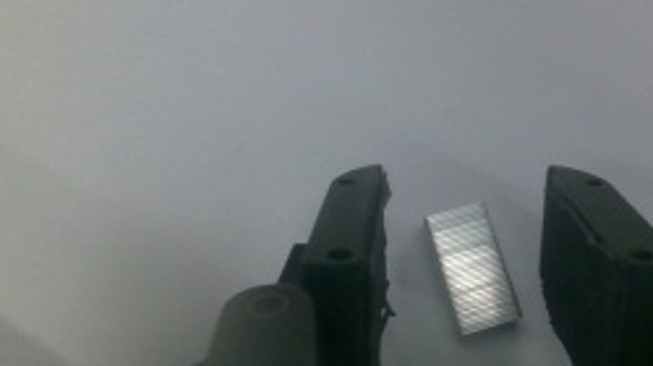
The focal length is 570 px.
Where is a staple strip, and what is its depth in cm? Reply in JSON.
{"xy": [471, 267], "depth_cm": 11.0}
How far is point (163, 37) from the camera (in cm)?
13.1
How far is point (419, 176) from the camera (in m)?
0.122
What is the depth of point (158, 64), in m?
0.129
